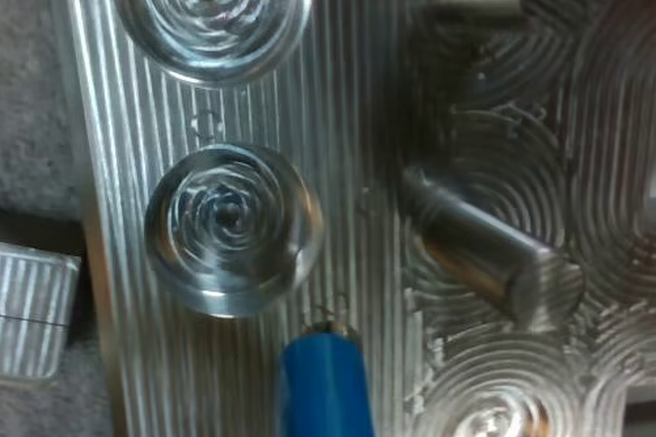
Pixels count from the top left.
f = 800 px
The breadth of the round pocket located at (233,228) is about 40 millimetres.
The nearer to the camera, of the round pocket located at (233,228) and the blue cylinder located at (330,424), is the blue cylinder.
